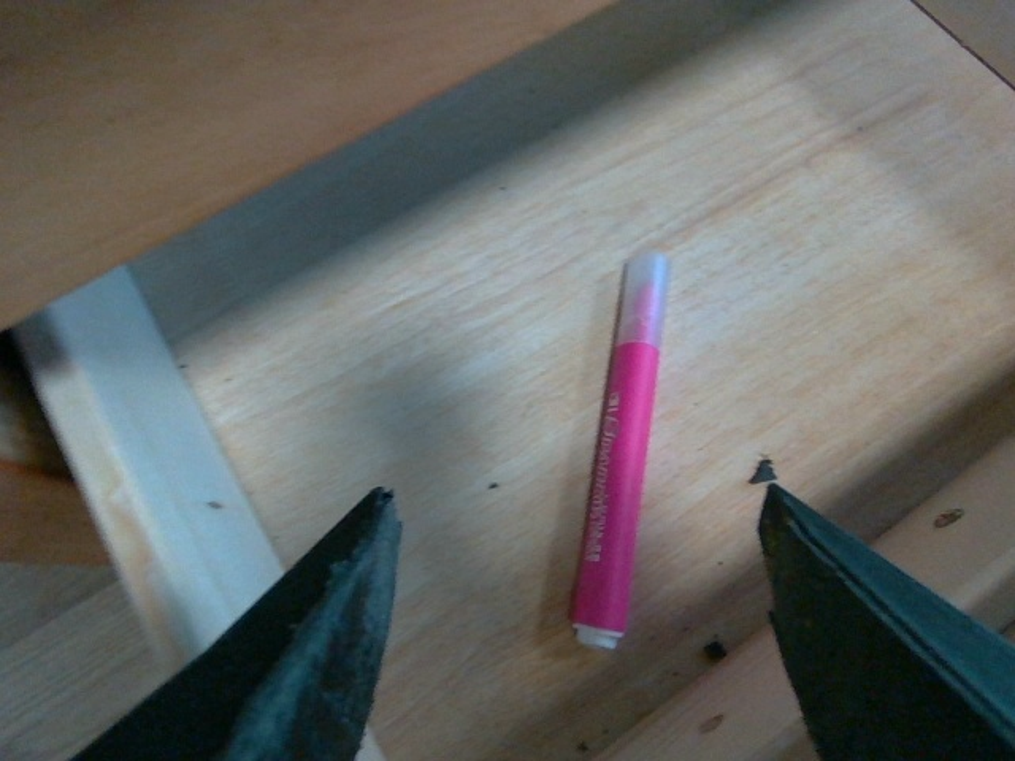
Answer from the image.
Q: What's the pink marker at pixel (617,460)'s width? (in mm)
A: Approx. 17 mm.
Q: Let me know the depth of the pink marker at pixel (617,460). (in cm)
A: Approx. 20.5 cm.
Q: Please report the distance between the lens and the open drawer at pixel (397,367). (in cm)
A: Approx. 22.5 cm.
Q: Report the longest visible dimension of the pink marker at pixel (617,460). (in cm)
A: Approx. 13.6 cm.
